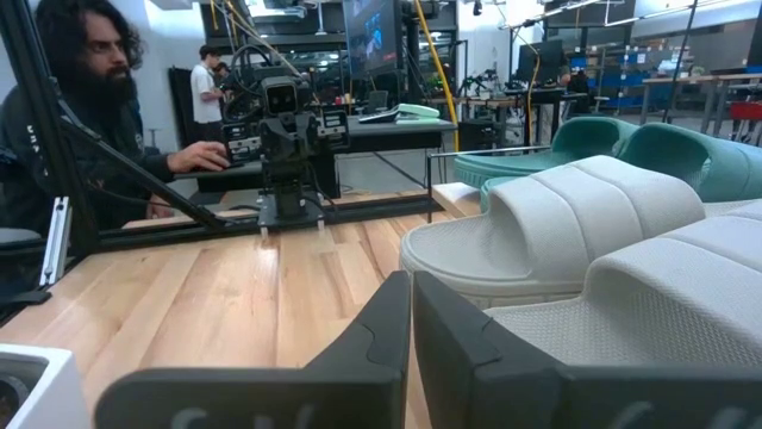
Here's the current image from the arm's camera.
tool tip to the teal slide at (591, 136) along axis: 0.294 m
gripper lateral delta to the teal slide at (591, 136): right: 0.204 m
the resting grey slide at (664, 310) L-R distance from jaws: right: 0.062 m
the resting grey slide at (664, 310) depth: 0.096 m
